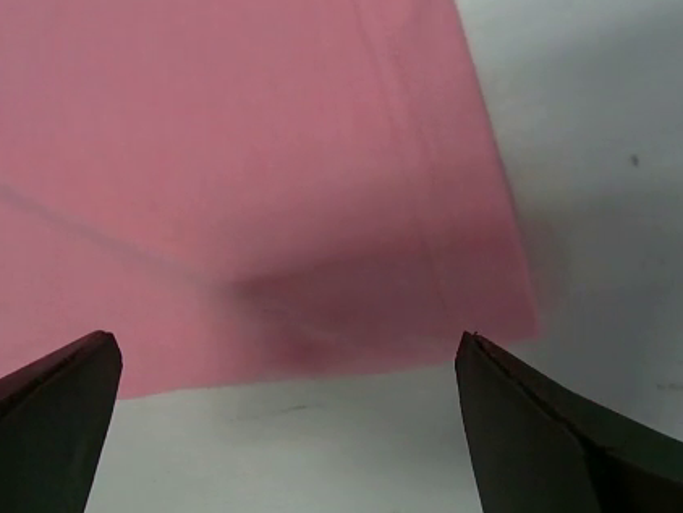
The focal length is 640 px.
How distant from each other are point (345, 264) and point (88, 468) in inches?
3.40

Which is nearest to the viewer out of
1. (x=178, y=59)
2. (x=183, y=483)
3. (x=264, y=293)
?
(x=178, y=59)

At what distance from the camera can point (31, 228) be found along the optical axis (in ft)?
0.662

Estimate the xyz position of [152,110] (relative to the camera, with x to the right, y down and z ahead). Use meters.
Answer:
(-0.053, -0.041, 0.177)

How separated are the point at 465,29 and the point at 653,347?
97 mm

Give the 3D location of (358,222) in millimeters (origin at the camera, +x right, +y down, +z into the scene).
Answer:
(5, -9, 175)

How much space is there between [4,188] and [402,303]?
5.16 inches

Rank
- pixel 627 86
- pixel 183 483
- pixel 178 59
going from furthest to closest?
pixel 183 483 → pixel 178 59 → pixel 627 86

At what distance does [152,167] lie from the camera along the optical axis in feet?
0.603

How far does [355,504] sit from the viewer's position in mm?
218

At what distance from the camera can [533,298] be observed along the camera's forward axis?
173 millimetres

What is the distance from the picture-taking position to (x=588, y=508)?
0.082m

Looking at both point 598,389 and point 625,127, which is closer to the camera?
point 625,127

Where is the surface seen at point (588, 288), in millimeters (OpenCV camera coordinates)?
(65, 9, 169)

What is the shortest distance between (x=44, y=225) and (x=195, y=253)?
53 mm

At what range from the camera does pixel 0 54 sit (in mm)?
181

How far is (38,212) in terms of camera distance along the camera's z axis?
199 millimetres

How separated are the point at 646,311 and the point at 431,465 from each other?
82 millimetres

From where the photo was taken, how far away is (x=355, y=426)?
0.205 m

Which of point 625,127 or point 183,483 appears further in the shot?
point 183,483

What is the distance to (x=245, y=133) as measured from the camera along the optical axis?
0.569ft

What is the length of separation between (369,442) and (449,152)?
3.90 inches

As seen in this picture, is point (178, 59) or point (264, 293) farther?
point (264, 293)
